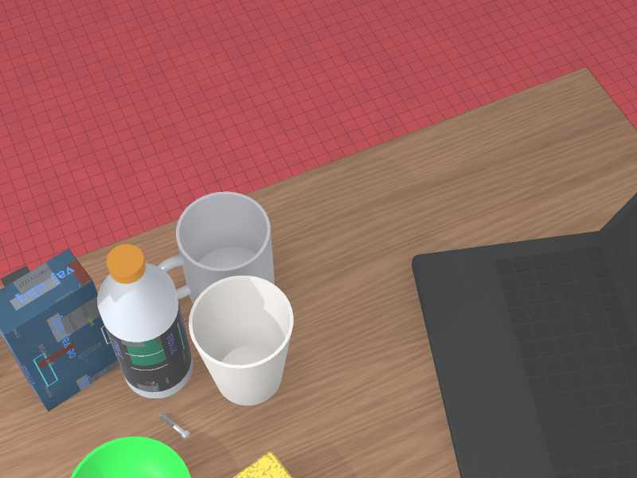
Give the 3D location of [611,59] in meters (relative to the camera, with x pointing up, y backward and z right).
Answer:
(0.390, -2.242, 0.635)

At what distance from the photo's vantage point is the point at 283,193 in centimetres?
111.2

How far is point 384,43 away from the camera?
226.9 cm

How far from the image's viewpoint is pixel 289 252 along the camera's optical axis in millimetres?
1072

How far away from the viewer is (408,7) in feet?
7.632

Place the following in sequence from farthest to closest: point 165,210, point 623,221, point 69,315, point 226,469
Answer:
point 165,210 → point 623,221 → point 226,469 → point 69,315

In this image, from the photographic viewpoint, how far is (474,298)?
3.374 ft

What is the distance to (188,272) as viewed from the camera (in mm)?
977

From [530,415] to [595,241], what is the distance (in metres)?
0.210

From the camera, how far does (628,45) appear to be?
2264 millimetres

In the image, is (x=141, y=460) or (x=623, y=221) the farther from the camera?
(x=623, y=221)

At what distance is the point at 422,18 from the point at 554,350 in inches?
56.76

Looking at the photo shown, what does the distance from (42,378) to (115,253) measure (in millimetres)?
167

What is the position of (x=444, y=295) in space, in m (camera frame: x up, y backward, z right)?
(-0.057, -1.030, 0.126)

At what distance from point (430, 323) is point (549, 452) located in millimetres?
167

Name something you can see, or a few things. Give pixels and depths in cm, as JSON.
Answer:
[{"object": "mug", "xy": [221, 242], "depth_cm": 106.1}, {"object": "bolt", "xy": [175, 426], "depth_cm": 96.3}]

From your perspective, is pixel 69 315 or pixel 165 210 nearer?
pixel 69 315

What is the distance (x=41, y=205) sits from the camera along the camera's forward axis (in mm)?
2042
